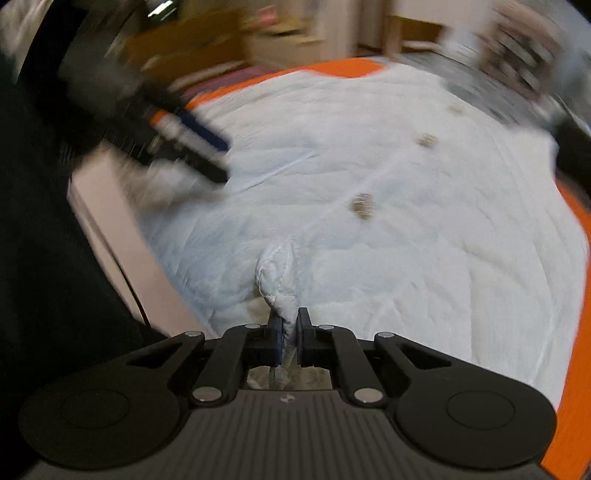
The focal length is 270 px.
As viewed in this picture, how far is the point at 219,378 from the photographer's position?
63 mm

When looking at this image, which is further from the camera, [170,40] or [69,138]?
[170,40]

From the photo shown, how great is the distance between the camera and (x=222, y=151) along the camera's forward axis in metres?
0.255

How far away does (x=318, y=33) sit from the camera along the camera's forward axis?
231.1 centimetres

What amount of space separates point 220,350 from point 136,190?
0.258 meters

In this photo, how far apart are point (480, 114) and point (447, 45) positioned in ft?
1.954

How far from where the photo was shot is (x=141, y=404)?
0.157 feet

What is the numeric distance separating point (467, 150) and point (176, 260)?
0.385 m

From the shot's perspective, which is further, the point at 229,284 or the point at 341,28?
the point at 341,28

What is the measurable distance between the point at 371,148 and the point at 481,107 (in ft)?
1.455

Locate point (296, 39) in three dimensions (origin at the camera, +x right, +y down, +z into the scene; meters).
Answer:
(0.090, -2.190, 2.275)

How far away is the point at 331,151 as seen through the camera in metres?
0.292

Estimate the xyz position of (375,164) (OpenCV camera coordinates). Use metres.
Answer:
(0.097, -0.092, 0.281)

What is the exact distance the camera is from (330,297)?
19.9cm

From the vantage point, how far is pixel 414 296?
199 millimetres

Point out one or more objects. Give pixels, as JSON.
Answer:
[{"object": "light floor", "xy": [121, 229]}]

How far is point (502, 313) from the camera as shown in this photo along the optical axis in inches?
7.26

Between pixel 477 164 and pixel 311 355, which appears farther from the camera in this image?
pixel 477 164
